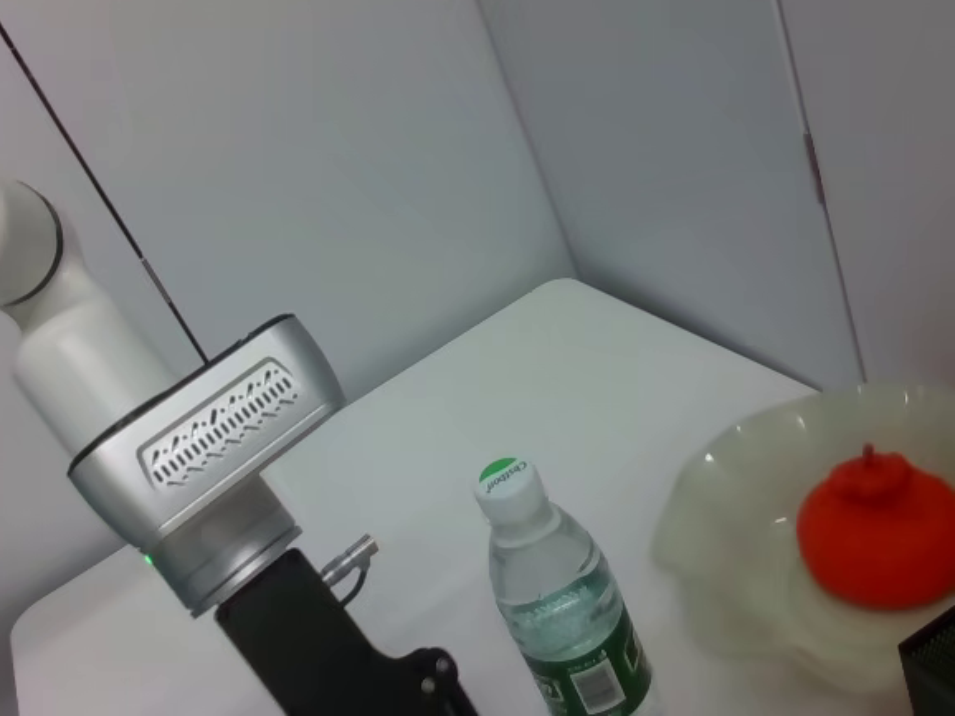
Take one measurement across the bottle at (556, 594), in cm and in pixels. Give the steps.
True size ≈ 5.9 cm
Opposite edges: (501, 617), (611, 572)
Size in the image = √((611 - 501)² + (617 - 572)²) = 119 px
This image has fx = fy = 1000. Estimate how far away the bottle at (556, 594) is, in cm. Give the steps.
Distance from the camera = focal length × true size / size in the image = 1000 × 5.9 / 119 = 49.6 cm
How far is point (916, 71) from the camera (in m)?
0.48
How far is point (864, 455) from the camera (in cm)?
53.7
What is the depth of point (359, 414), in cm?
92.2
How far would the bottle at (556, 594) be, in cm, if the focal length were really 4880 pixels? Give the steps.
Distance from the camera = focal length × true size / size in the image = 4880 × 5.9 / 119 = 241.9 cm
